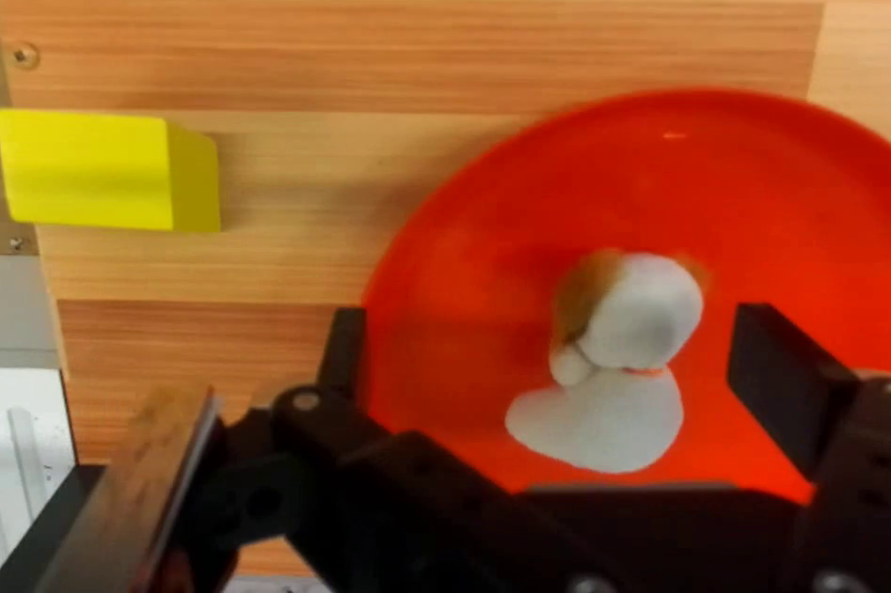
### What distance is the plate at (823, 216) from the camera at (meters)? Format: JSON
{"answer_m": 0.205}

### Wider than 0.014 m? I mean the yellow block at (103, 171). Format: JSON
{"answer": true}

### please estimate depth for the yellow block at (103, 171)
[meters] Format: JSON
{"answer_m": 0.181}

